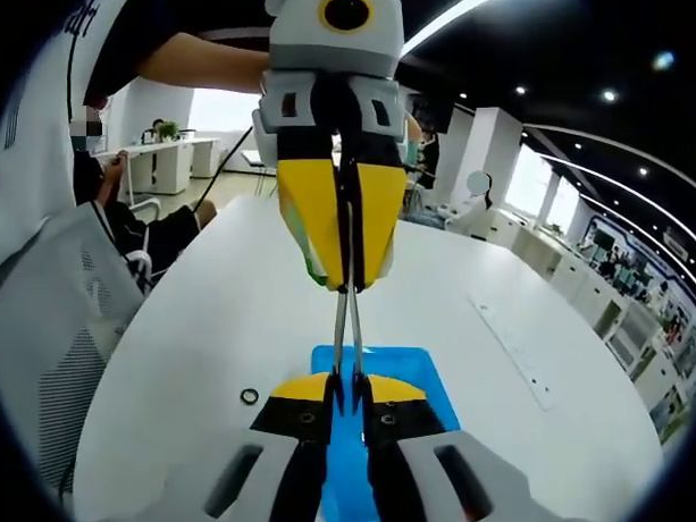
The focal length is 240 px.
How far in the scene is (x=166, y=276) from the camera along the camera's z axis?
0.30 meters

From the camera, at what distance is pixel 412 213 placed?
230.7 centimetres

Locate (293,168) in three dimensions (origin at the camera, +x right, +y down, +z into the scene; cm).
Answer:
(-2.0, -3.4, 8.2)

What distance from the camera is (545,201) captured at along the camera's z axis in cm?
405.5

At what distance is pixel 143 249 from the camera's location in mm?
573

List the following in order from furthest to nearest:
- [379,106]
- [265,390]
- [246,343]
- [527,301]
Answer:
[527,301]
[246,343]
[265,390]
[379,106]

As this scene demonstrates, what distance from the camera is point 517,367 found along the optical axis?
0.985ft

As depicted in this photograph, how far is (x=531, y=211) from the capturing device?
13.801 feet

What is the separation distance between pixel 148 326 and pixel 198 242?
9.20 inches

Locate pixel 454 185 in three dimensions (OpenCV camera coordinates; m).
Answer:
(2.059, -1.476, 4.175)

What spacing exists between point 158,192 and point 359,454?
12.359 ft

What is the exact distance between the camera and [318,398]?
0.266 ft

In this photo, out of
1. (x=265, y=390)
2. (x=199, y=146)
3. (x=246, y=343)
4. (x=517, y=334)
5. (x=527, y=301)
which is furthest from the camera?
(x=199, y=146)

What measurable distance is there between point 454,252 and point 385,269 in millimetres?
698

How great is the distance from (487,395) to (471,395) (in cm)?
2.9

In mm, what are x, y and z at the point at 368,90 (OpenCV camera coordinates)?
(11, -99, 113)

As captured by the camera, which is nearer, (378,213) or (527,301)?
(378,213)

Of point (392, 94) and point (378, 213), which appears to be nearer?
point (378, 213)

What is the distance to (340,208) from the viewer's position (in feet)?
0.28

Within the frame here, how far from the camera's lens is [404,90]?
140.95 inches

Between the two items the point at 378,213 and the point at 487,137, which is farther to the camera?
the point at 487,137

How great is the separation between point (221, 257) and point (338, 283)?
0.38 meters

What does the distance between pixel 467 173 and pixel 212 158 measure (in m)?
4.48
